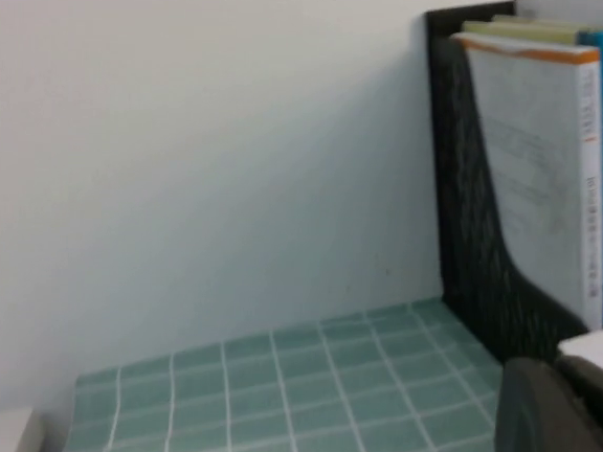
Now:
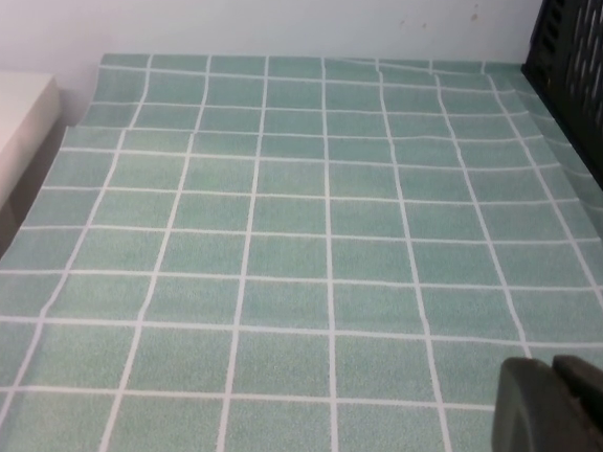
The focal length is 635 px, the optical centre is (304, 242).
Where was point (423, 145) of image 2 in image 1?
[374, 398]
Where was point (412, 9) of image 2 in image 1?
[337, 276]
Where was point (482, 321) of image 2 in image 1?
out of view
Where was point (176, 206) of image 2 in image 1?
out of view
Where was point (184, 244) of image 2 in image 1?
out of view
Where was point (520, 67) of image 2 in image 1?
[440, 298]
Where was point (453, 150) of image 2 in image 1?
[401, 396]
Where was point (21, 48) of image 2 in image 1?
[0, 390]
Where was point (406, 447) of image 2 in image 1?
out of view
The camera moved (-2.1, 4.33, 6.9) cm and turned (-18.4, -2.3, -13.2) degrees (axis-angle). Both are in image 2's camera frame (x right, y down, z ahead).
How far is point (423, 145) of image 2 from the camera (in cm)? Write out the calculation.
In image 1: (374, 398)
Lens distortion: small
Without the rotation = (374, 398) rotated by (18.4, 2.3, 13.2) degrees = (384, 207)
Parallax in y = 207 - 145 = 62 px
Pixels from centre = 207 - 242 = -35 px
Depth = (focal length · move down - pixels from centre · move ahead) / parallax = (635 · 4.33 - (-35) · 6.9) / 62 = (2749.55 - (-241.5)) / 62 = 2991.05 / 62 = 48.2 cm
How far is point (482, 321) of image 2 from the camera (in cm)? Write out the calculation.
In image 1: out of view, so can't triangulate
Estimated depth ≈ 34.5 cm
